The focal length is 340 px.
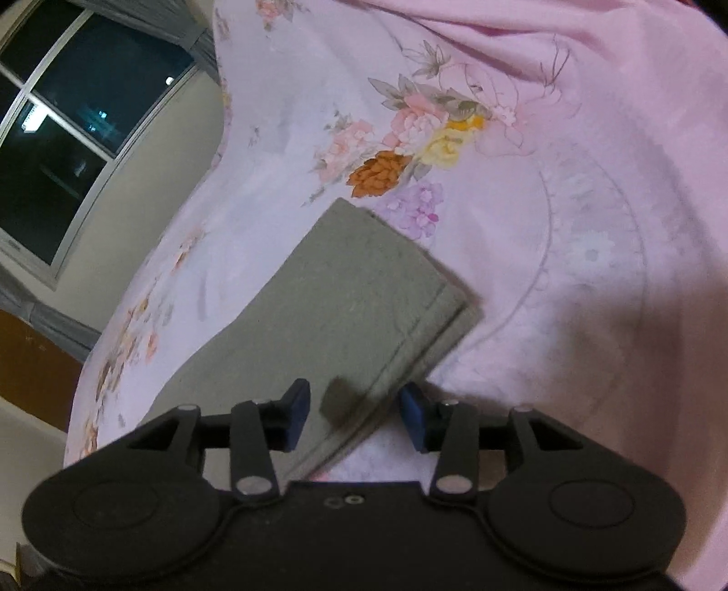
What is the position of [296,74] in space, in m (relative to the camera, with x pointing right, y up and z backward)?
(-0.077, 0.297, -0.350)

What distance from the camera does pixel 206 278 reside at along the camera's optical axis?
16.26 inches

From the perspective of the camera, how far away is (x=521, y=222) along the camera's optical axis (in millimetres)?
164

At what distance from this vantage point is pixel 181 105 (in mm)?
1469

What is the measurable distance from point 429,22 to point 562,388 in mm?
293

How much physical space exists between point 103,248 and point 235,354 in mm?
2043

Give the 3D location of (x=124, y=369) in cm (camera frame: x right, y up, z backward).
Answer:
(-43.5, -11.2, -52.3)

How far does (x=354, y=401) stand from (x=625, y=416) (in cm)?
11.8

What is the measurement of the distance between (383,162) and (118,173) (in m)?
1.949

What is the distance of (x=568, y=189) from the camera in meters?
0.152

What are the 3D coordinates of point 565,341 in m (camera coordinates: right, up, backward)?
(0.087, -0.013, -0.121)

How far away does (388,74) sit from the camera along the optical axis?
26.7 centimetres

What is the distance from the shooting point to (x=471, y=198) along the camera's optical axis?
19.3cm

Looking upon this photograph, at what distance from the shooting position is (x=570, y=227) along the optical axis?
5.63 inches

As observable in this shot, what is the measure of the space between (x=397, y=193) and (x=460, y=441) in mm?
201

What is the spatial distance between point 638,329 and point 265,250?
32.2 centimetres

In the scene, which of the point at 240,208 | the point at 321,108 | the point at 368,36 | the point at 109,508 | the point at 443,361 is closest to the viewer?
the point at 109,508

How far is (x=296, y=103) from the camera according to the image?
1.261 ft

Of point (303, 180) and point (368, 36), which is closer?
point (368, 36)

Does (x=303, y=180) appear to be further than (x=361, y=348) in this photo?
Yes

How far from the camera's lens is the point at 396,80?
0.871ft

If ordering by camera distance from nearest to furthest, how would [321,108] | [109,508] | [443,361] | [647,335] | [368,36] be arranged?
[109,508] → [647,335] → [443,361] → [368,36] → [321,108]
